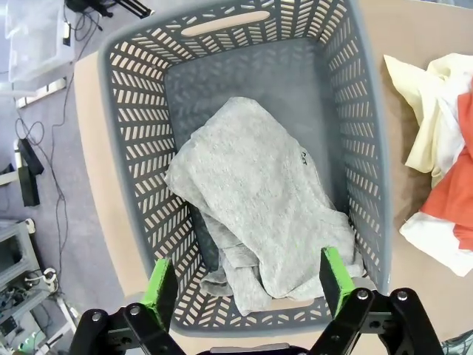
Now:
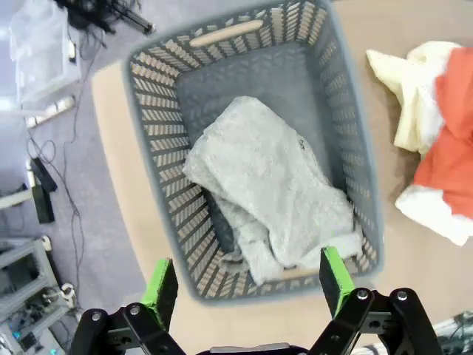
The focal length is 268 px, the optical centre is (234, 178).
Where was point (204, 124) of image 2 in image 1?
[193, 126]
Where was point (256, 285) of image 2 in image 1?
[239, 315]
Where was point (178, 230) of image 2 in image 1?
[155, 250]
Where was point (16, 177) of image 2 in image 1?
[4, 158]
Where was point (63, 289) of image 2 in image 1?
[45, 273]
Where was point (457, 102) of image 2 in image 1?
out of view
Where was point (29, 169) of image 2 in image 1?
[17, 150]
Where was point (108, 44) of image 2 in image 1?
[104, 27]
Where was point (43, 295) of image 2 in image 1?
[25, 279]
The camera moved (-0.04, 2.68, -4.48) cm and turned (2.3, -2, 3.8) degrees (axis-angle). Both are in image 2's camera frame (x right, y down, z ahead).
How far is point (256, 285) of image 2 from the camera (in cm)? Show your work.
Same point in image 1: (239, 315)
Lens distortion: too large to triangulate
Estimated depth ≈ 29.8 cm
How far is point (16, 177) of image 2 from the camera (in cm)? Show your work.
Same point in image 1: (4, 158)
Lens distortion: too large to triangulate
Estimated depth ≈ 158.8 cm
